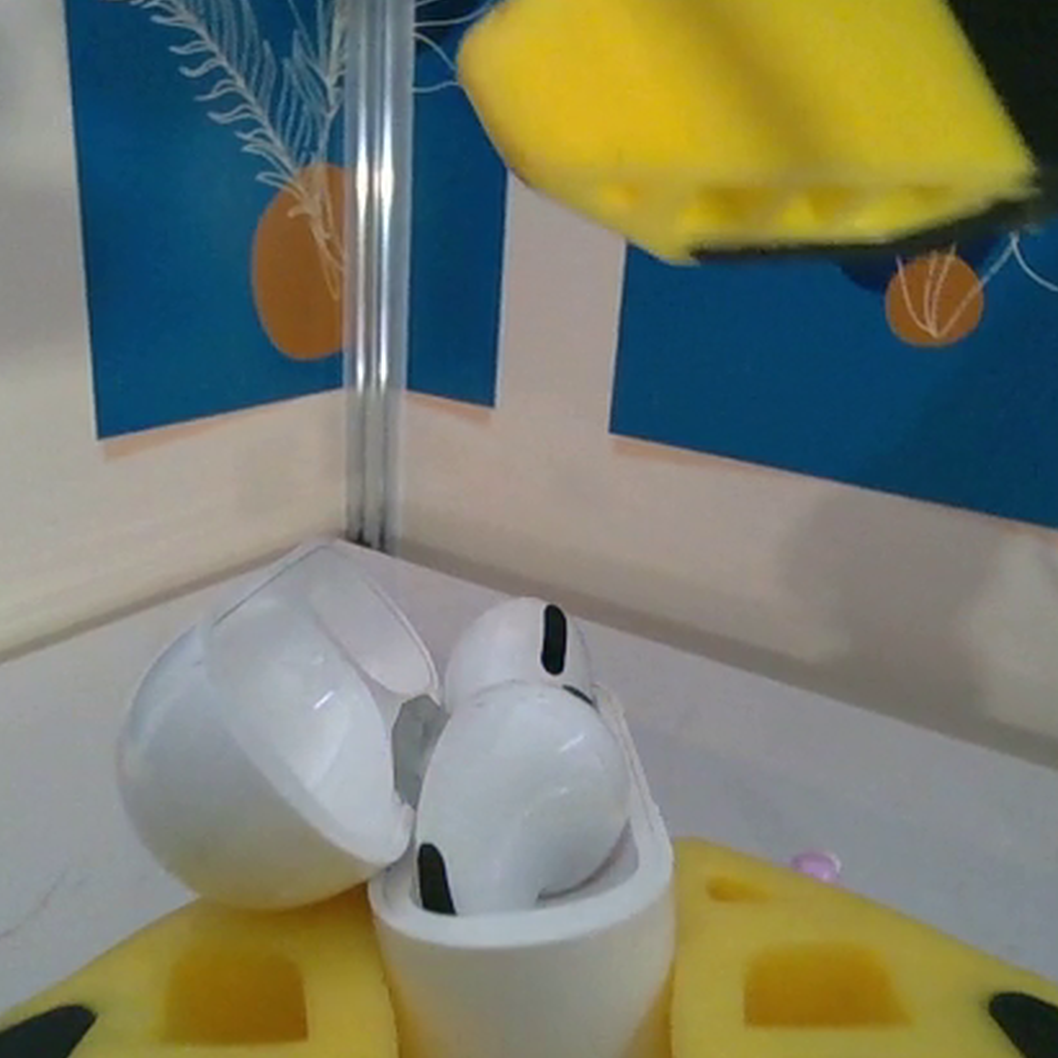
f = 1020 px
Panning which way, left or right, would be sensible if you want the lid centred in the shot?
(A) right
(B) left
B

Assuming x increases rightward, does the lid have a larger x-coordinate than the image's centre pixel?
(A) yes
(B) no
B

